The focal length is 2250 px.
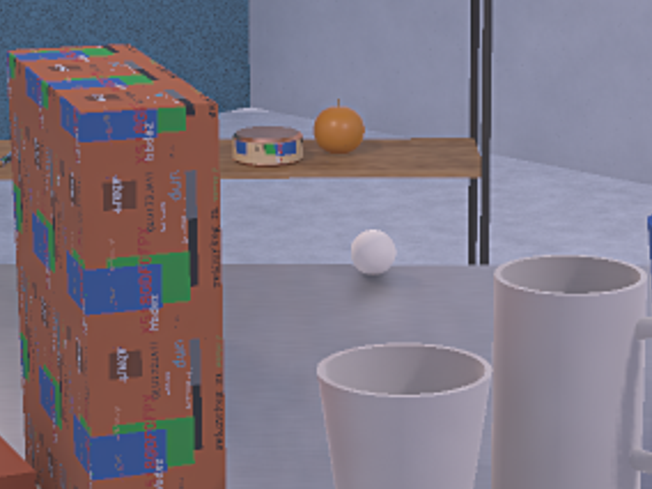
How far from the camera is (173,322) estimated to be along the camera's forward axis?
96.3 centimetres

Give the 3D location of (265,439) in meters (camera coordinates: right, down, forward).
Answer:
(-0.031, 0.100, 1.154)

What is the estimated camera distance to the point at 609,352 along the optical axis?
1015mm

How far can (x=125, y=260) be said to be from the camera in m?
0.95

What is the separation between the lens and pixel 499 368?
3.407 feet

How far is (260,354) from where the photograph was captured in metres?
1.29

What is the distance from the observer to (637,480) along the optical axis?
3.441 ft

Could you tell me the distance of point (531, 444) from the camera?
1.03m

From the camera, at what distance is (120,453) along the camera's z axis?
0.97 m

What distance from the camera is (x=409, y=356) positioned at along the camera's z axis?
1027 mm
